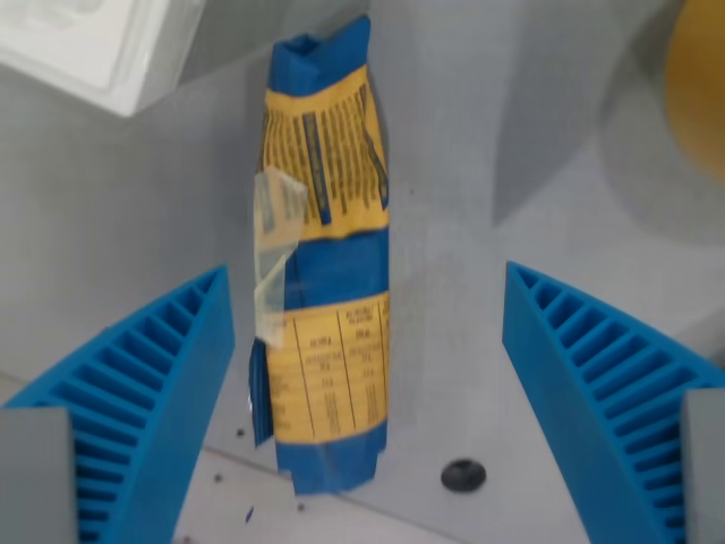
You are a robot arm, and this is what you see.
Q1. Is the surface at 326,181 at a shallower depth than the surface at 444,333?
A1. yes

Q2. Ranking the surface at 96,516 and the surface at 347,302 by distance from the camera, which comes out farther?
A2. the surface at 347,302

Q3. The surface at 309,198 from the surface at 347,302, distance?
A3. 3.6cm

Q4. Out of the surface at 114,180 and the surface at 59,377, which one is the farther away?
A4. the surface at 114,180

